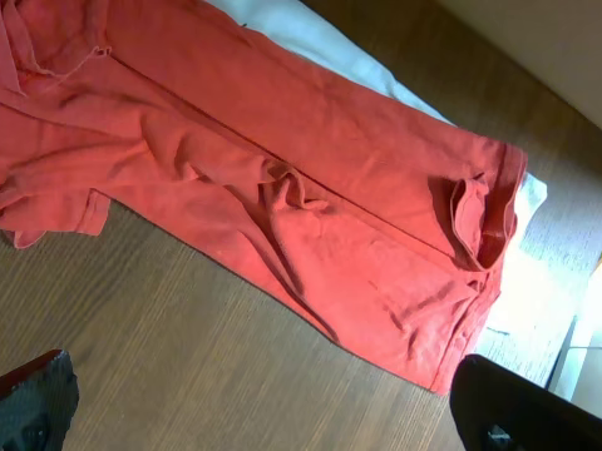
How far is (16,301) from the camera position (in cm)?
25.9

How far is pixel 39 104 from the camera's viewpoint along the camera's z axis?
251 mm

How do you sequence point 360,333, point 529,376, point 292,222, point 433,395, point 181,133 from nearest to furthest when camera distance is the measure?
1. point 181,133
2. point 292,222
3. point 360,333
4. point 433,395
5. point 529,376

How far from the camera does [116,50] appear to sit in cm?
26.9

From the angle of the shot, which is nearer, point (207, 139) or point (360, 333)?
point (207, 139)

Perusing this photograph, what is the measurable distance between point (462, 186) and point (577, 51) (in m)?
0.143

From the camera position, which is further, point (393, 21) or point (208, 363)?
point (393, 21)

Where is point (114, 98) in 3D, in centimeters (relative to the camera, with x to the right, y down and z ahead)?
(-12.9, -8.8, 27.0)

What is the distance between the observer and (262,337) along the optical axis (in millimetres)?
316

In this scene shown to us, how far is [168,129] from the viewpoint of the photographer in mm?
282

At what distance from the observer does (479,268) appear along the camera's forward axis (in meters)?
0.363

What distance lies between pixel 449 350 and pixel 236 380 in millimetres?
187

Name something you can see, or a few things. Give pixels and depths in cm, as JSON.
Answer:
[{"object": "coral garment", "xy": [280, 188], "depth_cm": 30.8}]

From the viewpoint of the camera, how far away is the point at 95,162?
26.5 centimetres

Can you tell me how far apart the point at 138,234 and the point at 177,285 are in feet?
0.152

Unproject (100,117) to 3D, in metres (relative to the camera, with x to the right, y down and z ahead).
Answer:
(-0.136, -0.074, 0.265)

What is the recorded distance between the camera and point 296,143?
314 mm

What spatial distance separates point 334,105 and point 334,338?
0.187m
